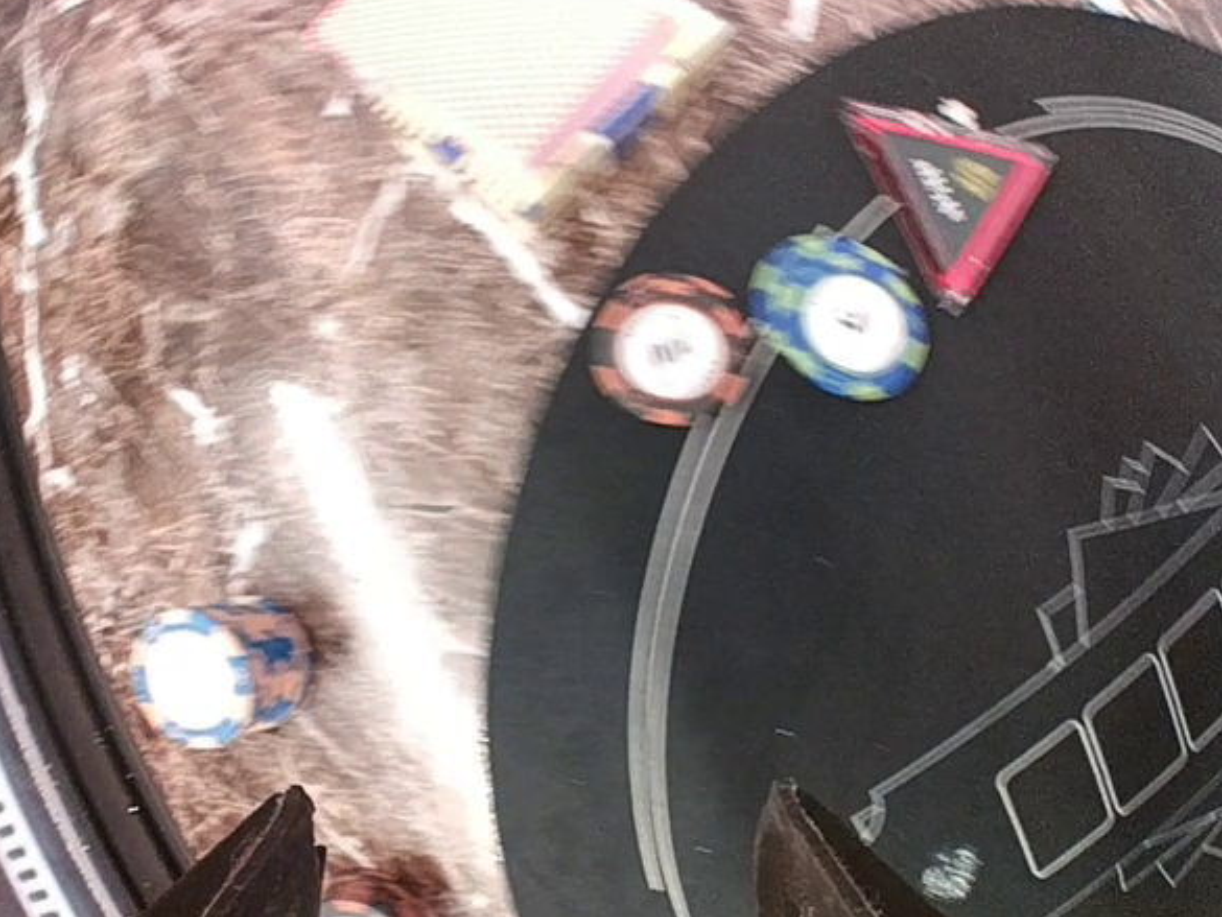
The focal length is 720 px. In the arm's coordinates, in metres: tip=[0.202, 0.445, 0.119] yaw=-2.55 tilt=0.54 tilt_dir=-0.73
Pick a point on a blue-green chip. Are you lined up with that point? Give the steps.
Blue-green chip: at (836, 308)
Spot straight below the gripper: (593, 682)
Offset right in the image ≈ 0.068 m
Offset up in the image ≈ 0.101 m
Image right, in the arm's axes = (cos(yaw), sin(yaw)) = (cos(-2.55), sin(-2.55)) = (-0.830, -0.558)
Image up, in the arm's axes = (-sin(yaw), cos(yaw)) = (0.558, -0.830)
Move = offset right × image right + offset up × image up = 0.068 × (-0.830, -0.558) + 0.101 × (0.558, -0.830) = (0.000, -0.122) m
Target = tip + move = (0.202, 0.445) + (0.000, -0.122) = (0.202, 0.323) m
Distance to move = √(0.000² + (-0.122)²) = 0.122 m
Lined up (within 0.02 m)? 0.122 ≥ 0.02, so no
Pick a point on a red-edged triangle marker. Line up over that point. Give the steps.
Red-edged triangle marker: at (966, 186)
Spot straight below the gripper: (593, 682)
Offset right in the image ≈ 0.118 m
Offset up in the image ≈ 0.144 m
Image right, in the arm's axes = (cos(yaw), sin(yaw)) = (cos(-2.55), sin(-2.55)) = (-0.830, -0.558)
Image up, in the arm's axes = (-sin(yaw), cos(yaw)) = (0.558, -0.830)
Move = offset right × image right + offset up × image up = 0.118 × (-0.830, -0.558) + 0.144 × (0.558, -0.830) = (-0.018, -0.185) m
Target = tip + move = (0.202, 0.445) + (-0.018, -0.185) = (0.184, 0.260) m
Distance to move = √((-0.018)² + (-0.185)²) = 0.186 m
Lined up before moving (within 0.02 m)? 0.186 ≥ 0.02, so no
